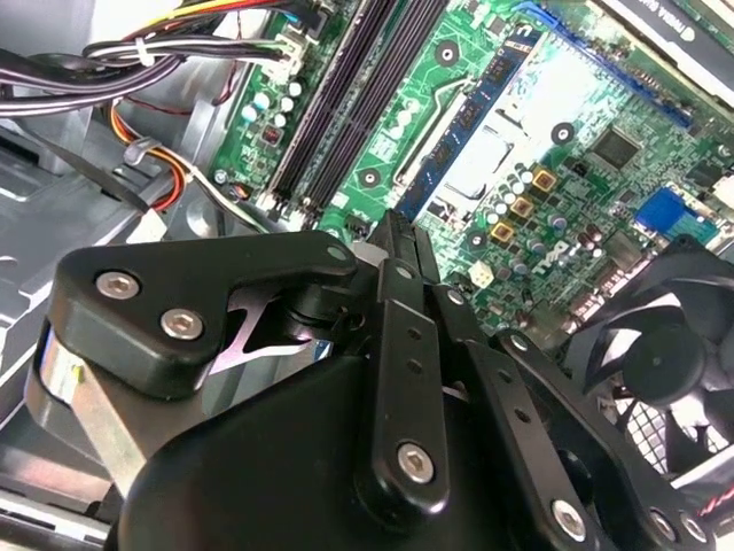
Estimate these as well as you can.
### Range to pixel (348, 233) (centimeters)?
Around 28 cm.

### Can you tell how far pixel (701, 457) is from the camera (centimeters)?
It's about 16 cm away.

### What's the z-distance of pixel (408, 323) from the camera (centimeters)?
10 cm from the camera.

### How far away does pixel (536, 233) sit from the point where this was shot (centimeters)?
Looks like 27 cm.

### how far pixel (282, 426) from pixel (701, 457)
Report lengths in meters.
approx 0.17 m

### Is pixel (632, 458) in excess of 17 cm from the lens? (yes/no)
No.

